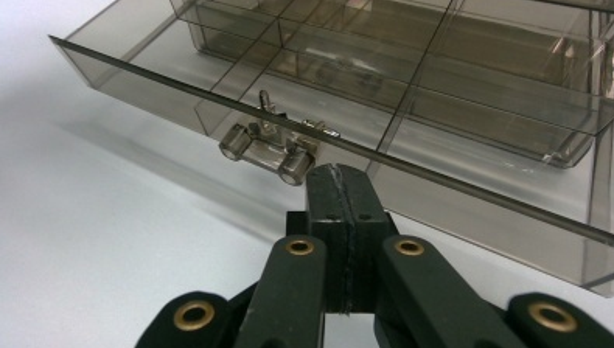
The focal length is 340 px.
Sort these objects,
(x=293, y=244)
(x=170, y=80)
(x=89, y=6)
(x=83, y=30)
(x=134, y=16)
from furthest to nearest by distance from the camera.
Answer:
1. (x=89, y=6)
2. (x=134, y=16)
3. (x=83, y=30)
4. (x=170, y=80)
5. (x=293, y=244)

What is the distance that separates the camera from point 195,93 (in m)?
0.124

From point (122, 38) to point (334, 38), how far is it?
0.365ft

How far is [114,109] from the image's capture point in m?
0.199

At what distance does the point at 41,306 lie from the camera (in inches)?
5.05

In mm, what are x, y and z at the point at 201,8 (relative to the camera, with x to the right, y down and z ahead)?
(-65, -102, 205)

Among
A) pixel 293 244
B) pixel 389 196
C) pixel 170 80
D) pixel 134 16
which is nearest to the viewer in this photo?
pixel 293 244

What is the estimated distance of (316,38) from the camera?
182 mm

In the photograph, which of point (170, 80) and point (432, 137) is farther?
point (432, 137)

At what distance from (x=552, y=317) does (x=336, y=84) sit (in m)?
0.162

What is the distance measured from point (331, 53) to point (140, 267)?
0.461 feet

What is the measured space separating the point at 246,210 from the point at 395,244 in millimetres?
96

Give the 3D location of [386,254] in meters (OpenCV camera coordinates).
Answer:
(0.016, 0.016, 0.068)

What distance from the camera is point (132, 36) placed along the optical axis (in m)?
0.179

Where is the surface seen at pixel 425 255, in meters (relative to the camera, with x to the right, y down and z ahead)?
(0.023, 0.016, 0.067)

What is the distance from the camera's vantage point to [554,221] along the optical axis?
8.7cm

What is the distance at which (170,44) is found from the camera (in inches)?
9.61

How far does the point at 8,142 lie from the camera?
7.23 inches

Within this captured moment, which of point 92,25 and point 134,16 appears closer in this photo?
point 92,25

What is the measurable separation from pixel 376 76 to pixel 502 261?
0.107m

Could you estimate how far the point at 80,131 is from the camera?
18.8 centimetres

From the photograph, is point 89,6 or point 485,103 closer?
point 485,103

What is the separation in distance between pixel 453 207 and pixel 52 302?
0.151 meters
